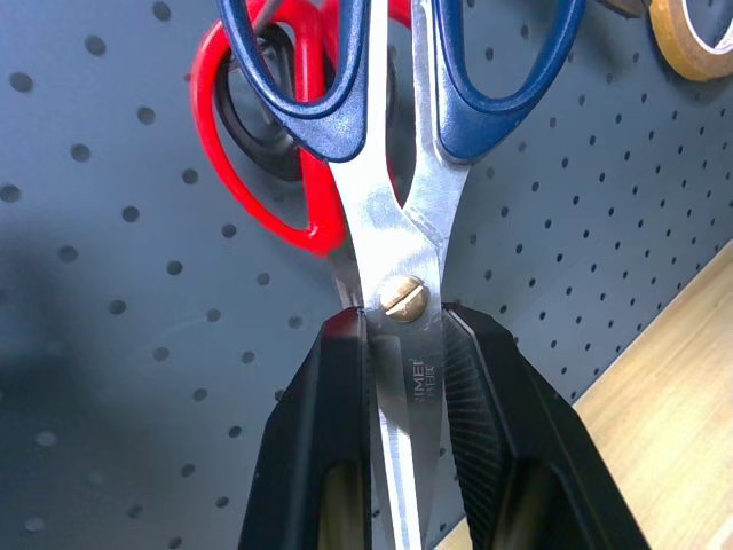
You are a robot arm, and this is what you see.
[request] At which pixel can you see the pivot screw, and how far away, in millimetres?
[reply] (402, 298), 94mm
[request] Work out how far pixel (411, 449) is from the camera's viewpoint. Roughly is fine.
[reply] about 104mm
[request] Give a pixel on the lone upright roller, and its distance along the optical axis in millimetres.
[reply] no lone upright roller visible
